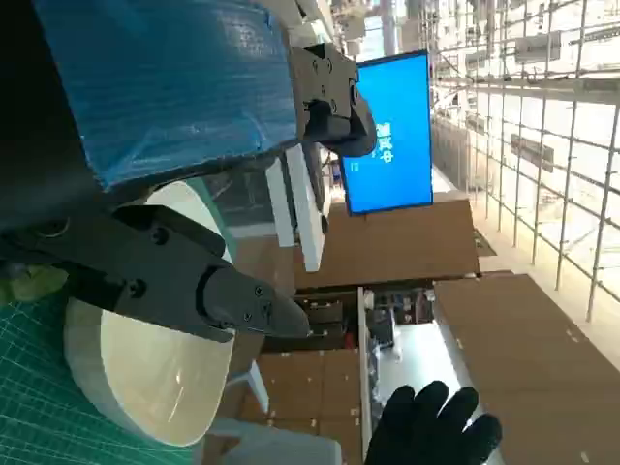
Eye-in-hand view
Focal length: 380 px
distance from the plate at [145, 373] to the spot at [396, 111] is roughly 1.31 metres
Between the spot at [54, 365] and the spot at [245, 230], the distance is 1.62 metres.
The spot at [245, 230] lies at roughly 1.87 metres from the camera.
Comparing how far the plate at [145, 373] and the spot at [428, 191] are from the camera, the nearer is the plate at [145, 373].
